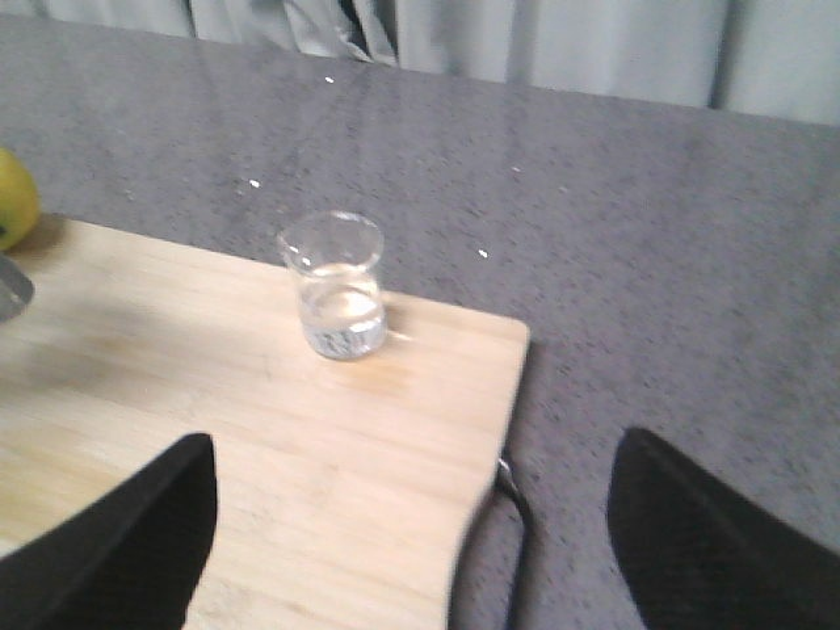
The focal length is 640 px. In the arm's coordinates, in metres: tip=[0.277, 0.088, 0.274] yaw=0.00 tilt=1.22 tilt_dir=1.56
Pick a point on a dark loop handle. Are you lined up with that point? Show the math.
Dark loop handle: at (525, 528)
Where the gripper would land if it went straight down: below the picture
Error right in the picture ≈ 0.045 m
Error up in the picture ≈ 0.075 m
Picture right, in the arm's axes = (cos(yaw), sin(yaw)) = (cos(0.00), sin(0.00)) = (1.000, 0.000)
Picture up, in the arm's axes = (-sin(yaw), cos(yaw)) = (0.000, 1.000)
Move = error right · picture right + error up · picture up = 0.045 · (1.000, 0.000) + 0.075 · (0.000, 1.000) = (0.045, 0.075) m
Target = tip + move = (0.277, 0.088) + (0.045, 0.075) = (0.322, 0.163) m
Length of the move = √(0.045² + 0.075²) = 0.087 m
Lined up (within 0.02 m)? 0.087 ≥ 0.02, so no
